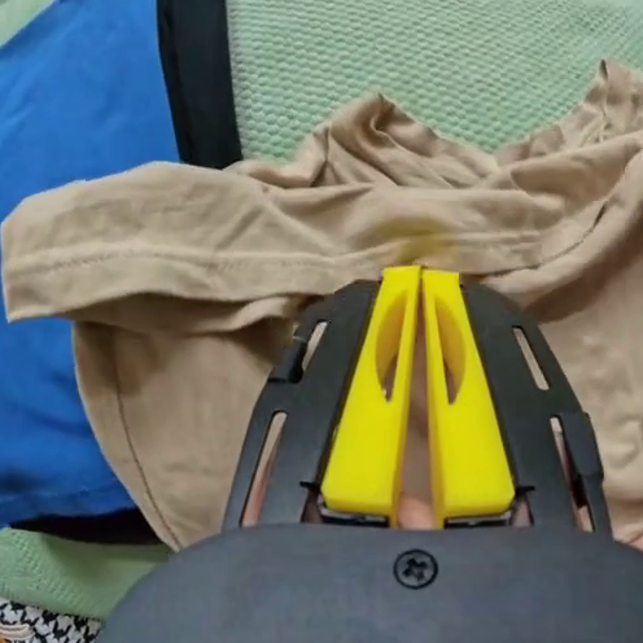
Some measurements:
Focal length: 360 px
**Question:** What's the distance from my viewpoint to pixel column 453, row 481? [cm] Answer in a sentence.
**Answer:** It's 6.4 cm away.

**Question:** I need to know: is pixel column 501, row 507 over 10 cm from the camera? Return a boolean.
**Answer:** False

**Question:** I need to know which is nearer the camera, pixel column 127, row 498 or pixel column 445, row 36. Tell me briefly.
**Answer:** Pixel column 127, row 498, by the look of it.

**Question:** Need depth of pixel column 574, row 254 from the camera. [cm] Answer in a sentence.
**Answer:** I'd estimate 16.4 cm.

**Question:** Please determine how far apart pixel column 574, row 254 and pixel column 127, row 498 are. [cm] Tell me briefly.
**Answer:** Roughly 27.1 cm in a straight line.

